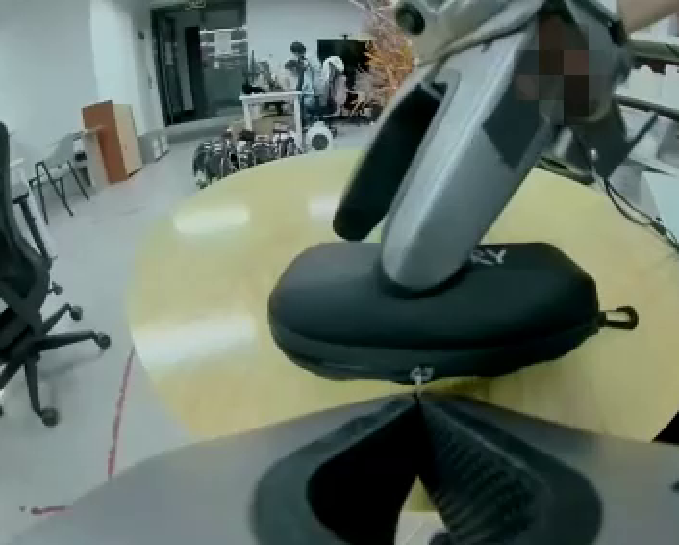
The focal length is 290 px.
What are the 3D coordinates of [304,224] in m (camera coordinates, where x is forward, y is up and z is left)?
(0.292, 0.048, 0.035)

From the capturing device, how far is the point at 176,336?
18.1 cm

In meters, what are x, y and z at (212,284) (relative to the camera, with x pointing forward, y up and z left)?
(0.222, -0.009, 0.097)

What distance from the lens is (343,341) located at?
0.103 m

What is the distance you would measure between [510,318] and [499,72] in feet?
0.264

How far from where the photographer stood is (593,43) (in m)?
0.055

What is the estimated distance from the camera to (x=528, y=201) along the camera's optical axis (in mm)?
312

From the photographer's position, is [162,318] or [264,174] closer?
[162,318]

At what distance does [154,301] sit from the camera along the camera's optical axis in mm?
208

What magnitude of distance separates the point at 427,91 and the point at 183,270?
0.736 ft

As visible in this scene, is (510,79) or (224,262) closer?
(510,79)

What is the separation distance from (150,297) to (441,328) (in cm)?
21.3

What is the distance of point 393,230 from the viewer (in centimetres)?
9.0

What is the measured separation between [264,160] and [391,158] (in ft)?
7.372

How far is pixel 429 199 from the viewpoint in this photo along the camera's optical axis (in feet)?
0.260

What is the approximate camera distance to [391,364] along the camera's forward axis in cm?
10.0

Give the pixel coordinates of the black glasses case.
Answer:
(356, 326)

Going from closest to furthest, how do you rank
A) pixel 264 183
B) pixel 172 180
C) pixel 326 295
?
pixel 326 295
pixel 264 183
pixel 172 180
